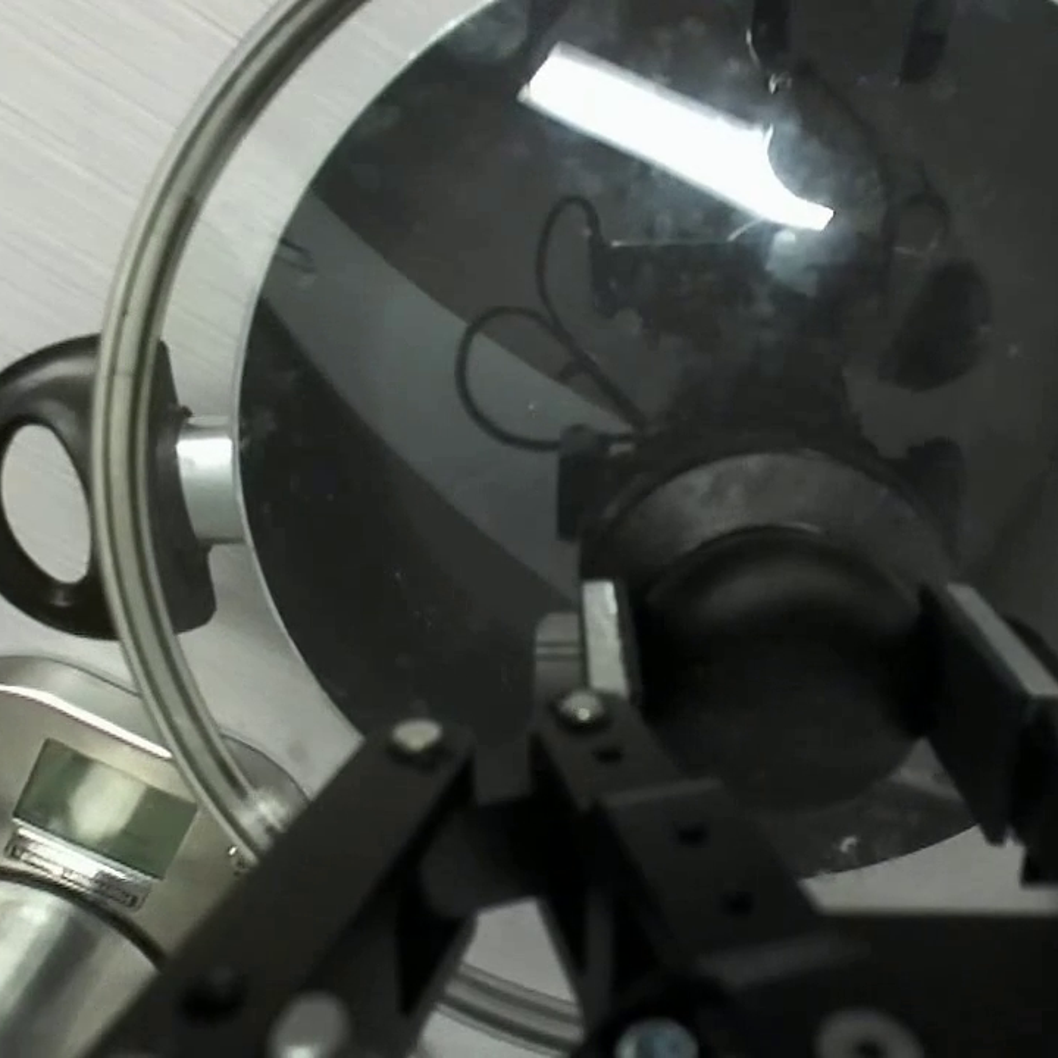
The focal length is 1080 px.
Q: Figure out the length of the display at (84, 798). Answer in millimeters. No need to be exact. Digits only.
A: 61
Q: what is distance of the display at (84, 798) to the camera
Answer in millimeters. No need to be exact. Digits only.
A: 408
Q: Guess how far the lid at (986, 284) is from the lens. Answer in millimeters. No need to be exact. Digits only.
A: 184
